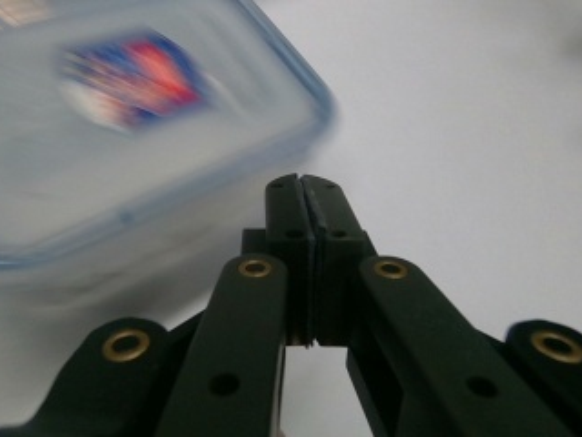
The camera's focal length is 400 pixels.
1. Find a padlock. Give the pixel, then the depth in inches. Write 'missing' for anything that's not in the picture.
missing
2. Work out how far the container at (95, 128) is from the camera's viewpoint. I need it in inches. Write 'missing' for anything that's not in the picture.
Approx. 7 in
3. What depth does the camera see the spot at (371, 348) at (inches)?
Approx. 3 in
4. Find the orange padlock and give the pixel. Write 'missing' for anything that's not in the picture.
missing
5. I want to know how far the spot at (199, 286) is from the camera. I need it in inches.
Approx. 6 in
